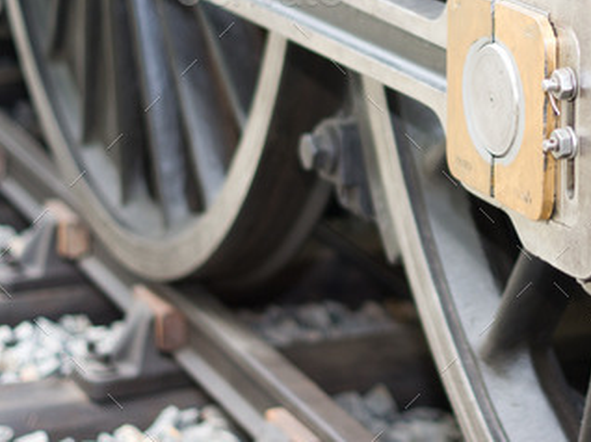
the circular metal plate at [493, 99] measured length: 0.12 m
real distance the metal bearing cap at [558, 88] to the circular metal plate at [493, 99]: 0.14 m
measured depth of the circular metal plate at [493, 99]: 2.35 m
